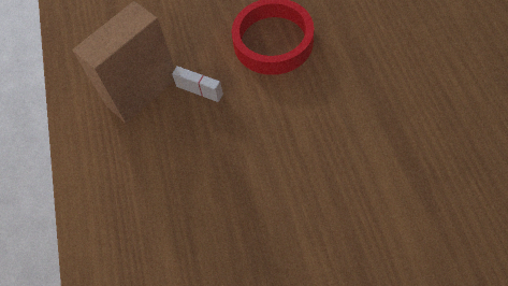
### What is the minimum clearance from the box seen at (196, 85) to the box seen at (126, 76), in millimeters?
4

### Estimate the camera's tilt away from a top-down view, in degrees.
28

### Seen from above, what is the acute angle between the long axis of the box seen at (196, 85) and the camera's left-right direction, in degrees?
25

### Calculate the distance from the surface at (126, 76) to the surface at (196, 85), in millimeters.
79

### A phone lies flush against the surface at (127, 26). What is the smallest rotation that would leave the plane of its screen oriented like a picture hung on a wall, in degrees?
90

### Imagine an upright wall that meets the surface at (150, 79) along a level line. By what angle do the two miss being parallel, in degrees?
0

